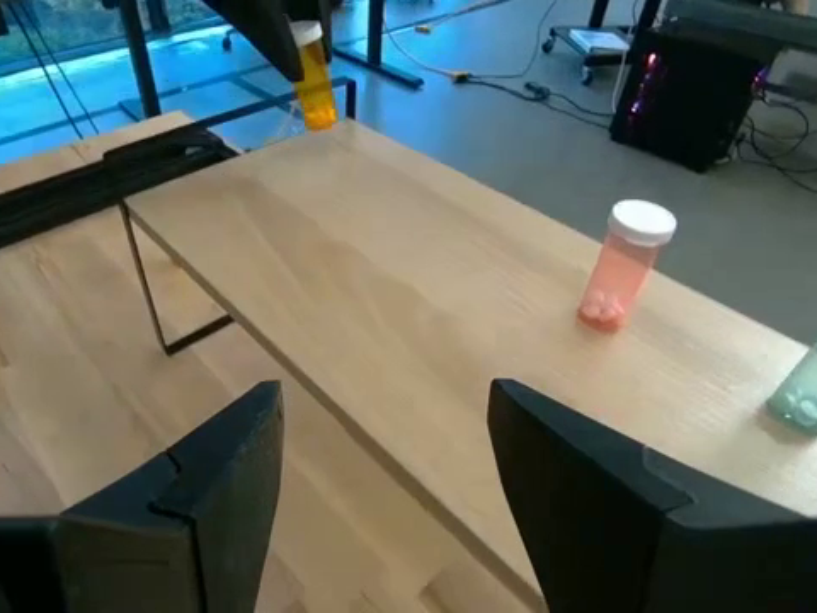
With a barrier placed midway between the pink bottle at (640,220) and the cap at (307,31), which side of it in the image, right or left, would the arm reach to grab the cap at (307,31)? Left
With equal real widths, which would appear narrower in the image: the cap at (307,31) or the pink bottle at (640,220)? The cap
Split the photo with one vertical cut so the pink bottle at (640,220) and the cap at (307,31) land in different parts: is the pink bottle at (640,220) in the right or left part? Right
